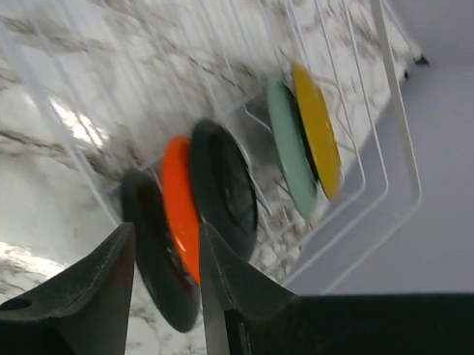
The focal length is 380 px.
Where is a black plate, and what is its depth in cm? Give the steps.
Position in the image: (175, 295)
Opposite edges: (126, 171), (188, 330)
Size in the image = √((188 - 126)² + (330 - 171)²) = 171 px
Physical size ≈ 13.9 cm
Distance = focal length × physical size / size in the image = 380 × 13.9 / 171 = 30.9 cm
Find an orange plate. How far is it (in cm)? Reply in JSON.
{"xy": [183, 222], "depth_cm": 29.6}
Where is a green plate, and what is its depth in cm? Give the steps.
Position in the image: (292, 152)
Opposite edges: (275, 79), (309, 215)
Size in the image = √((309 - 275)² + (215 - 79)²) = 140 px
Physical size ≈ 13.2 cm
Distance = focal length × physical size / size in the image = 380 × 13.2 / 140 = 35.8 cm
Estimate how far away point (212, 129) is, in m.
0.348
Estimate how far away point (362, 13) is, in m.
0.490
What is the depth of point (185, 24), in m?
0.384
